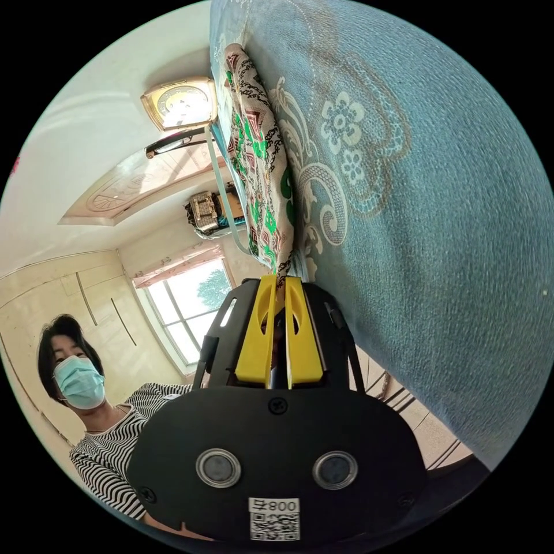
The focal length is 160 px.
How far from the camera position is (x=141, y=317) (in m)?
2.681

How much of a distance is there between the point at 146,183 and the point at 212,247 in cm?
160.4

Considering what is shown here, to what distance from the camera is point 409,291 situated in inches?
2.37

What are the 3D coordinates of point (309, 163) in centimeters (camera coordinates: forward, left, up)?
(11.0, -2.7, 9.6)

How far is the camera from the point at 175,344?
10.895ft

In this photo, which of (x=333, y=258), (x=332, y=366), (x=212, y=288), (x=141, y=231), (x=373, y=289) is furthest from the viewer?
(x=212, y=288)

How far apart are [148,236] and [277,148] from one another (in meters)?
3.411

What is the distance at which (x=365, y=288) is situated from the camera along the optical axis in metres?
0.095

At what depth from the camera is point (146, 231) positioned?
2320mm

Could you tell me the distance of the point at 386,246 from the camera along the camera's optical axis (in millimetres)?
68

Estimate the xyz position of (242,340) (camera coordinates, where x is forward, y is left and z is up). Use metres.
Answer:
(0.072, 0.016, -0.028)

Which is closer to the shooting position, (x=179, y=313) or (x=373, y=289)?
(x=373, y=289)

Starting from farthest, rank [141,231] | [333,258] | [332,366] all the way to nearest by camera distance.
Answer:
[141,231], [333,258], [332,366]

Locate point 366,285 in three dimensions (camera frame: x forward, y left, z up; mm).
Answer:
(93, -57, -3)

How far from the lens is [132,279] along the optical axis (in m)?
2.502

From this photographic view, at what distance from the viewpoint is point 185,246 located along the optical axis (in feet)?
8.588

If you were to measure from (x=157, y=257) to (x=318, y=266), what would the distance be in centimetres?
334.5

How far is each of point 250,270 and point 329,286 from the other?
290.9 cm

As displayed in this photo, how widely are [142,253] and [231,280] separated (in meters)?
1.898

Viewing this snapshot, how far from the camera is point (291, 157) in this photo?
133 millimetres

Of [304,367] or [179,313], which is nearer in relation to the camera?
[304,367]

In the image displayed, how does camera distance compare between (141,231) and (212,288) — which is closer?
(141,231)

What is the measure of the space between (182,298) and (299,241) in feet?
11.621
